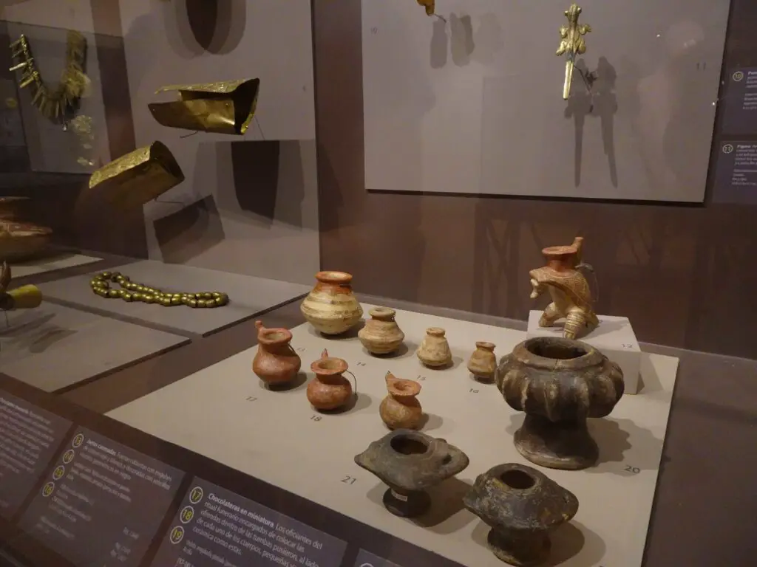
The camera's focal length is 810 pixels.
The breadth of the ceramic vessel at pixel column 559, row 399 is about 0.13 m.
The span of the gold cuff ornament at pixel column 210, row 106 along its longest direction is 0.17 m.
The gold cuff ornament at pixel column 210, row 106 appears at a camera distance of 1.29 m.
